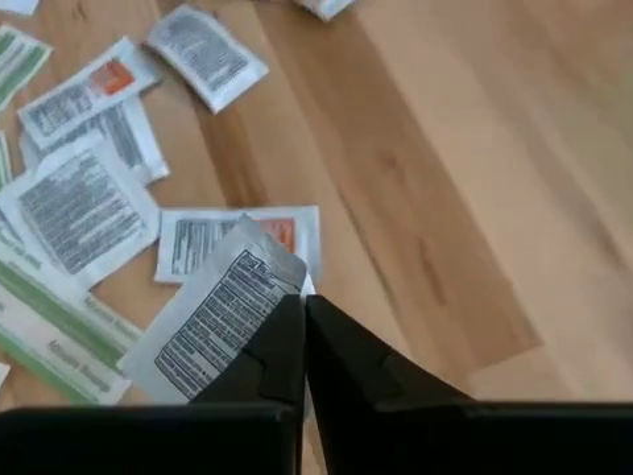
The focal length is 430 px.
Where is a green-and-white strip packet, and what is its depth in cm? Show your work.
Pixel: (56, 329)
Edges: (13, 355), (68, 281)
Apparent span = √((68 − 13)² + (355 − 281)²) = 92 px
Physical span ≈ 3.3 cm
Distance from the camera = focal length × physical span / apparent span = 430 × 3.3 / 92 = 15.4 cm
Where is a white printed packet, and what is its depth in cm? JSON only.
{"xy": [216, 65], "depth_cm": 19.4}
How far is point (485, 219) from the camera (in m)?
0.163
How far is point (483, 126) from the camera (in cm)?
17.6
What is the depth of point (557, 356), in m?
0.146
